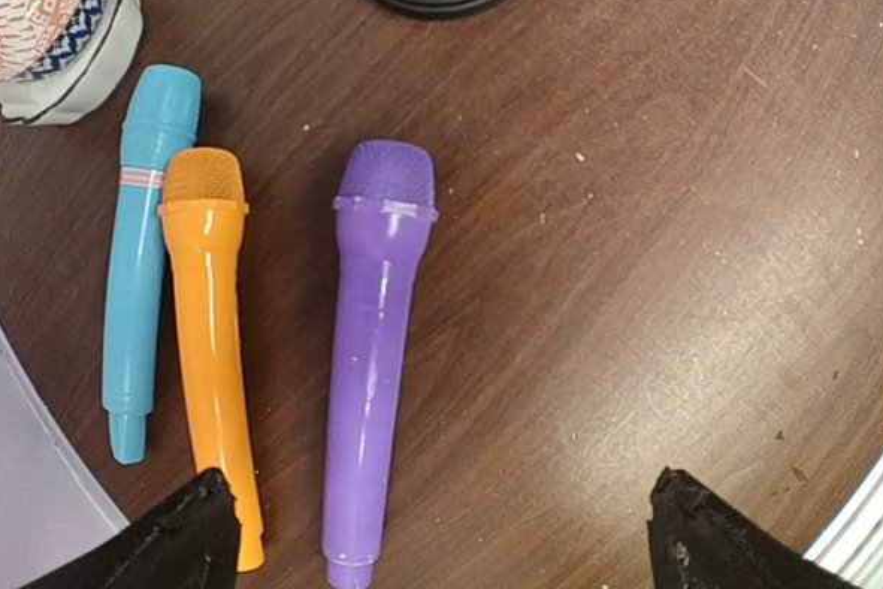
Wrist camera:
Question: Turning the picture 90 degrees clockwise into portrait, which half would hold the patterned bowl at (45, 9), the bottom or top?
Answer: top

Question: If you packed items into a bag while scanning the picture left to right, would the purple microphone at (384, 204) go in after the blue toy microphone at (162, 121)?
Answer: yes

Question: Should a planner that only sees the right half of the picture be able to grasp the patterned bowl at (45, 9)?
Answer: no

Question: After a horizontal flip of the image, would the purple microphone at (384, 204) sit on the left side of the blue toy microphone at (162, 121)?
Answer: yes

